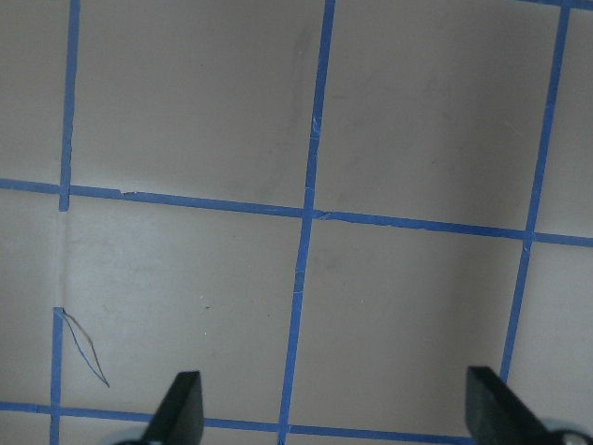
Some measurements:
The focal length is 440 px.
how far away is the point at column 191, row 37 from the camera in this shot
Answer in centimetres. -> 42.5
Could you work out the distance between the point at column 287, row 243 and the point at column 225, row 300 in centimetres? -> 8.9
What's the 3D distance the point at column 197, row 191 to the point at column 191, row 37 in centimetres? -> 15.1
